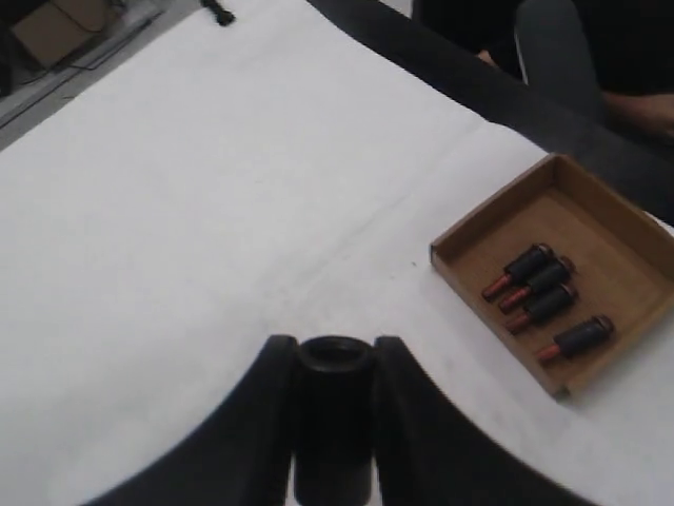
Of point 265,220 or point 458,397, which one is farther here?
point 265,220

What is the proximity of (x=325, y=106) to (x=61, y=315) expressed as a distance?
35.5 cm

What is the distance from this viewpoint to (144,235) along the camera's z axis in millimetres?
550

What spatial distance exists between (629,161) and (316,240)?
31.4 centimetres

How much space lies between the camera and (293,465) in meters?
0.109

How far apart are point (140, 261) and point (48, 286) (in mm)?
98

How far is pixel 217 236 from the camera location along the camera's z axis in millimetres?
536

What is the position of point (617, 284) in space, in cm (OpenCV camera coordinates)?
(24.3, 4.7, 45.0)

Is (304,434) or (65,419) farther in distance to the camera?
(65,419)

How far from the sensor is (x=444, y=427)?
80 millimetres

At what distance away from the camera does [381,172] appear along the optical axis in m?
0.542

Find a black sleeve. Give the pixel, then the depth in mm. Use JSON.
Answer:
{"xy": [334, 423], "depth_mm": 104}

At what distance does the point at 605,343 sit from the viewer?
42.4cm

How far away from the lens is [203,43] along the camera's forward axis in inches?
26.43

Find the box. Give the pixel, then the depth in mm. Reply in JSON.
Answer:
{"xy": [590, 211], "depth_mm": 485}

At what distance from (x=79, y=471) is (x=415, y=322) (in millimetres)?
317

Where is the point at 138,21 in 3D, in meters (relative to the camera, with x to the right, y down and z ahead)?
(-0.683, -0.714, 1.783)

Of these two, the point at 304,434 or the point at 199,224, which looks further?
the point at 199,224

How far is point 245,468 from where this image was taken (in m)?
0.067
